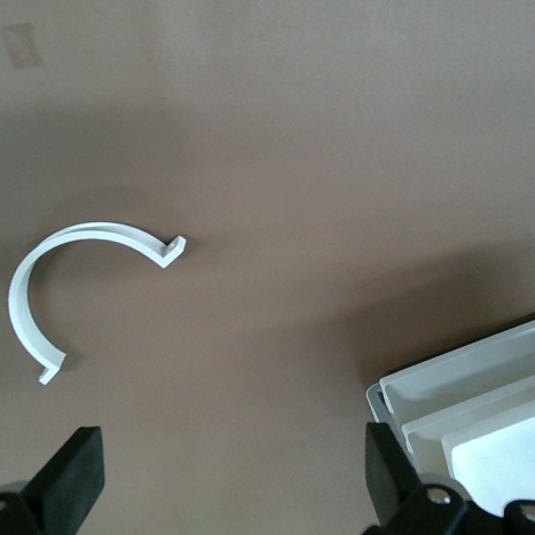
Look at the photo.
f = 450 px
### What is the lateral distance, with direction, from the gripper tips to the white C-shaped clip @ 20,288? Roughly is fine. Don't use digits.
Left: two hundred nine millimetres

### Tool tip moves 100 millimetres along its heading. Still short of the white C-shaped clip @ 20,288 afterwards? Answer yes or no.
Yes

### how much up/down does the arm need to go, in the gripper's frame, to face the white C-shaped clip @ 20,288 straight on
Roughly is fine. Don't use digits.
Up: twenty-one millimetres

